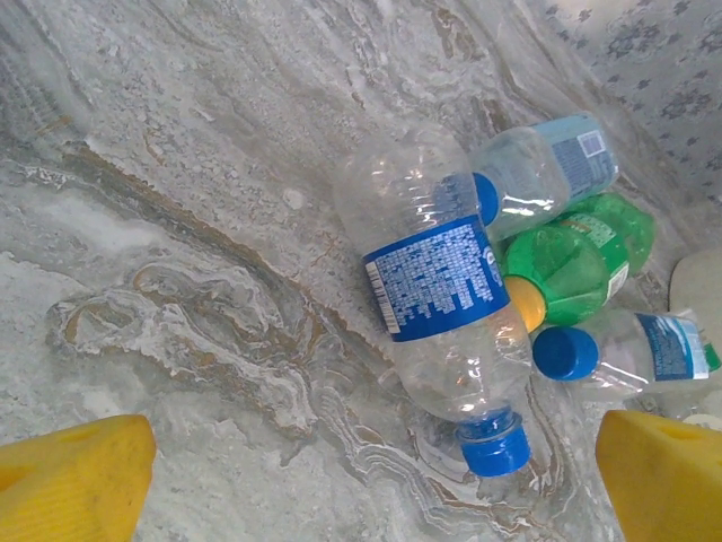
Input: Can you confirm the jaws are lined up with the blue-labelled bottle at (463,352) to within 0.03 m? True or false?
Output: False.
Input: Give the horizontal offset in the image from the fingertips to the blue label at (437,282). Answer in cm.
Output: 2.6 cm right, approximately.
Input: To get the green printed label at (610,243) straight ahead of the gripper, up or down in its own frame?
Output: In gripper coordinates, pointing straight at the green printed label at (610,243) requires the gripper to move down.
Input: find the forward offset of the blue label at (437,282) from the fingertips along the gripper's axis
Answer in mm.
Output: 91 mm ahead.
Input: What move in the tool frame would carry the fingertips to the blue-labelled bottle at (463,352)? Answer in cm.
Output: It's 3.6 cm right, 3.4 cm down and 7.8 cm forward in the gripper's frame.
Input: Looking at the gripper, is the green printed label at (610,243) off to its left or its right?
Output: Hmm, right.
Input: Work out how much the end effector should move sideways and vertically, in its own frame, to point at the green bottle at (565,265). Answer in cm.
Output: The alignment correction needed for the green bottle at (565,265) in the tool frame is 10.4 cm right and 2.8 cm down.
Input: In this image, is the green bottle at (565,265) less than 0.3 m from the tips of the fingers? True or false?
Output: True.
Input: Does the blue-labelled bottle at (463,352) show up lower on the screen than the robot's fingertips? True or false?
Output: False.
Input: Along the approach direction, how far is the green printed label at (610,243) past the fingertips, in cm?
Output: 16.6 cm from the fingertips.
